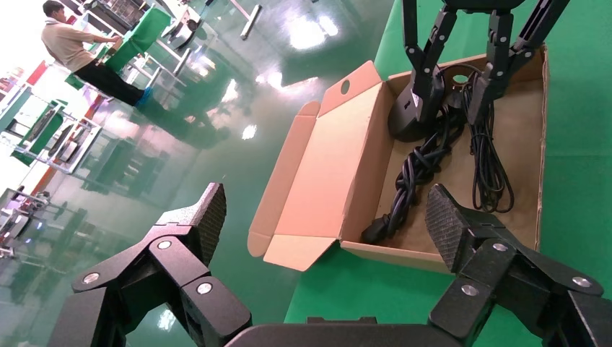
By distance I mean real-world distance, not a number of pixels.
The distance from the spot at column 353, row 211 to the spot at column 171, row 202 is 7.0 feet.
Looking through the camera, the spot at column 556, row 199 is about 1.0 feet away.
The spot at column 198, row 134 and the spot at column 69, row 94 differ in depth, and the closer of them is the spot at column 198, row 134.
Checking the spot at column 322, row 168 against the spot at column 243, row 202, the farther from the camera turns out to be the spot at column 243, row 202.
